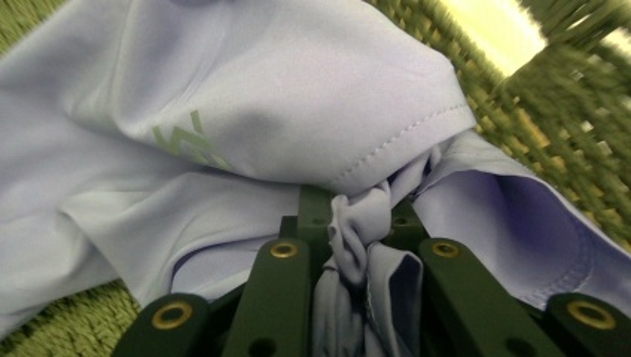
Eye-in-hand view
closer one (the basket @ (566,142), the spot at (445,69)) = the spot at (445,69)
distance from camera to the spot at (247,174) = 0.098 m
closer to camera (the spot at (109,200) vs the spot at (338,150)) = the spot at (338,150)
